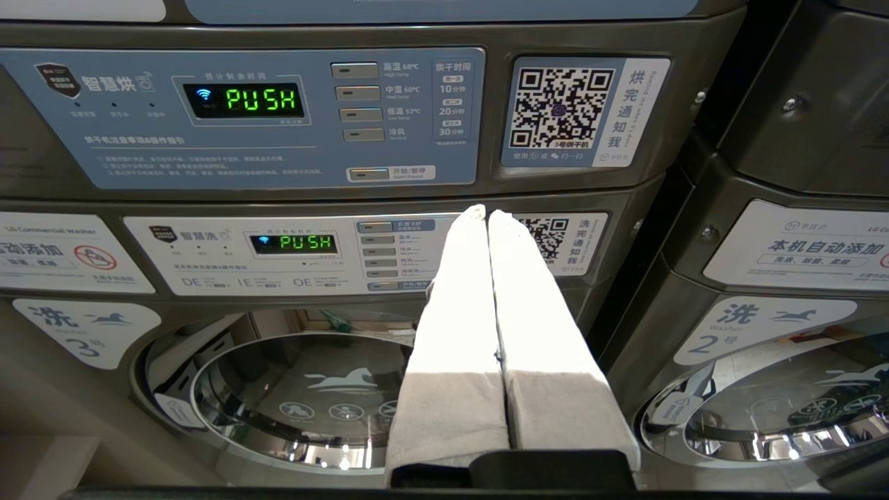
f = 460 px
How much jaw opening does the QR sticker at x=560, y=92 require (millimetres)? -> Close to 62 millimetres.
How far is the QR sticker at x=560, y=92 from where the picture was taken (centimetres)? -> 29.9 centimetres.
